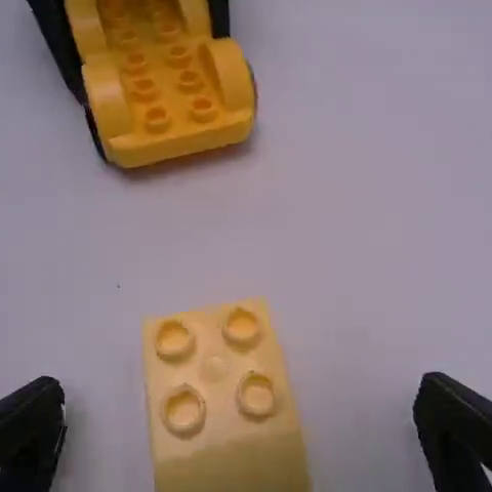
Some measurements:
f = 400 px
(1) Say the move that gets the fingers lined up with the pale yellow block near column 218, row 394. Use mm.
Solution: left by 5 / up by 4
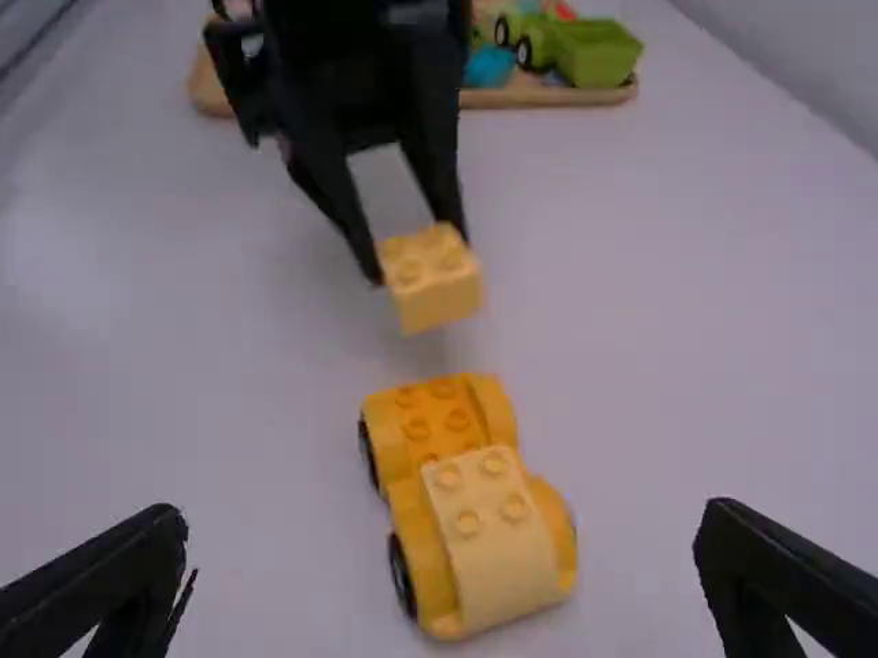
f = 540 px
(2) Say the move that gets the fingers lined up with the loose block. Use mm.
Solution: left by 3 / up by 7
